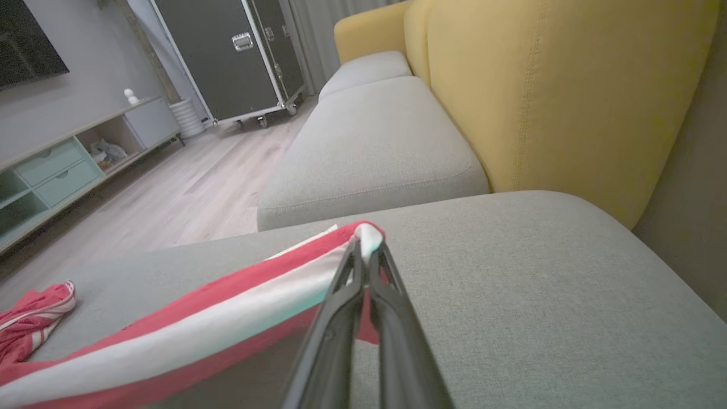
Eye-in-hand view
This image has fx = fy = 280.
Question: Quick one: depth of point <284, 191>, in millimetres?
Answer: Roughly 677 millimetres from the viewpoint.

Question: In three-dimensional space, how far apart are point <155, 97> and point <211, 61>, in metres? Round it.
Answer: My estimate is 0.70 metres.

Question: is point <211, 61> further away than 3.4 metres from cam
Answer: no

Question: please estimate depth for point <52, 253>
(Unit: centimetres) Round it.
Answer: Roughly 154 centimetres.

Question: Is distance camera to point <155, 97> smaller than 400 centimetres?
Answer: yes

